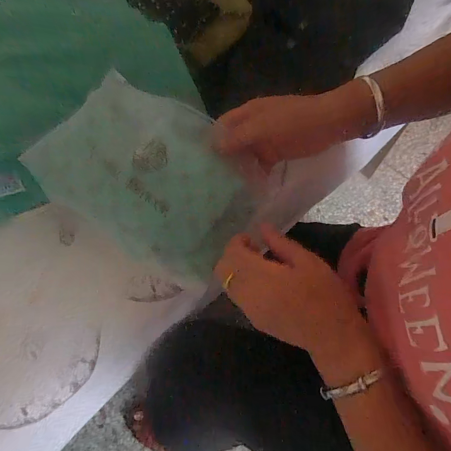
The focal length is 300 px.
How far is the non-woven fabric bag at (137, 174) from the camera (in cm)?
29.9
